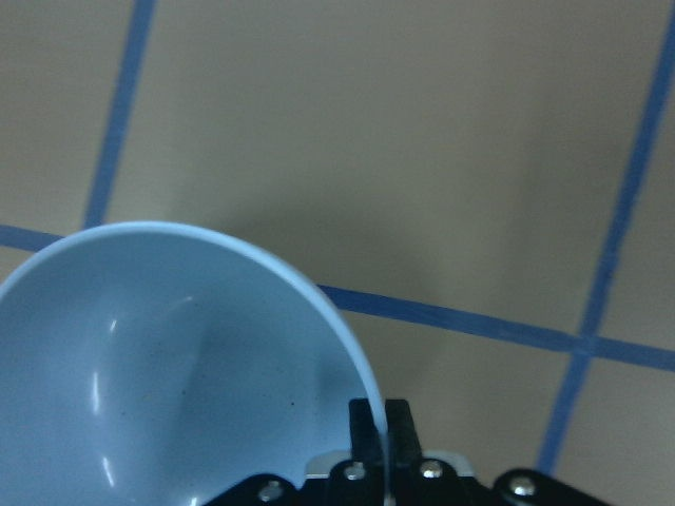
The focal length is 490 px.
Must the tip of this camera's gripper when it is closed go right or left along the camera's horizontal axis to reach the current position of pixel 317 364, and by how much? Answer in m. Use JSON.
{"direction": "left", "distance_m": 0.022}

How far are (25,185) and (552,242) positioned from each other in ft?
0.80

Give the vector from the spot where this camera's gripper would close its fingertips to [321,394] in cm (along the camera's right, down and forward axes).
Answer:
(-2.1, 0.3, 5.0)

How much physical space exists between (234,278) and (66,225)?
0.09 meters

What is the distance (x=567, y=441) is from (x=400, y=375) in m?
0.09

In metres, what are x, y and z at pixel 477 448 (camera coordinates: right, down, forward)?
(0.065, 0.093, 0.234)

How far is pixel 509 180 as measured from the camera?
226mm

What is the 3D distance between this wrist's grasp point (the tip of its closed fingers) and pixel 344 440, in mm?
49

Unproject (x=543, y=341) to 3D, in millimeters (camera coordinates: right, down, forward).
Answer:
(96, 41, 231)

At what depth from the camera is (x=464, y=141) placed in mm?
225

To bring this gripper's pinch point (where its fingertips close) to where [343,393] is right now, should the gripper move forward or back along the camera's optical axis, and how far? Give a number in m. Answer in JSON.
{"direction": "forward", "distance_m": 0.043}

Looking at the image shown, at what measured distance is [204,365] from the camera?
0.22m

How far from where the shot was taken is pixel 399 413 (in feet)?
0.48

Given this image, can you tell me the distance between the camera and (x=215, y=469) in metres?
0.22

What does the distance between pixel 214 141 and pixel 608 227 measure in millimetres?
187

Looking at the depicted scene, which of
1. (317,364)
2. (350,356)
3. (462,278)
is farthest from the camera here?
(462,278)

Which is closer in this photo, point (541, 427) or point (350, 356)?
point (350, 356)

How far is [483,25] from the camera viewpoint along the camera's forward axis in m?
0.22

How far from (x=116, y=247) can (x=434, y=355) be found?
14.5 cm

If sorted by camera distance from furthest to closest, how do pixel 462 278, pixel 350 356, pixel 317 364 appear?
pixel 462 278 > pixel 317 364 > pixel 350 356

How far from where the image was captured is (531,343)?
9.08 inches

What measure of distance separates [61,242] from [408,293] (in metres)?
0.14

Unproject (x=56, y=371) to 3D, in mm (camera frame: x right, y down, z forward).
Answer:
(-115, 47, 198)

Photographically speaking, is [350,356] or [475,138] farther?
[475,138]

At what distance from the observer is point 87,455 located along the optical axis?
0.20 m

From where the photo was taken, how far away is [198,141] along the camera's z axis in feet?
0.73
